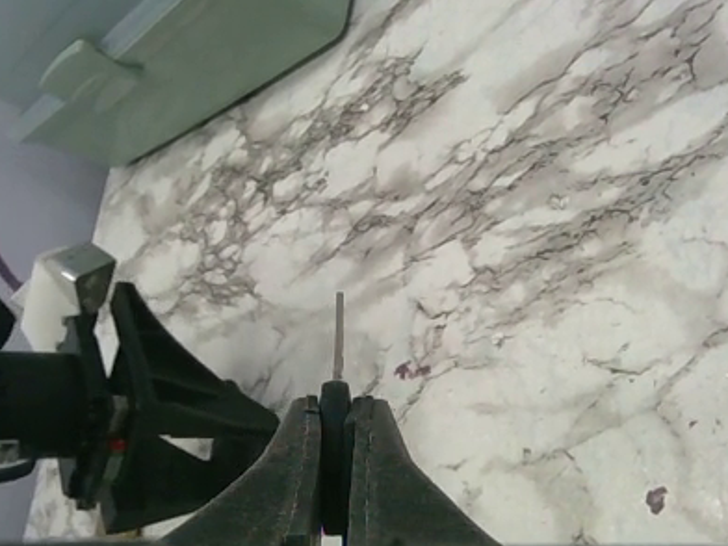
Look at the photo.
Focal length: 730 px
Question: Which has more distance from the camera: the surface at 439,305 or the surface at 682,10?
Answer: It's the surface at 439,305.

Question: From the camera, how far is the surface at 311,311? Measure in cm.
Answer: Somewhere near 45.7 centimeters.

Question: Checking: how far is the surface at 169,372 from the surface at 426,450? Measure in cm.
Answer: Approximately 14.8 centimeters.

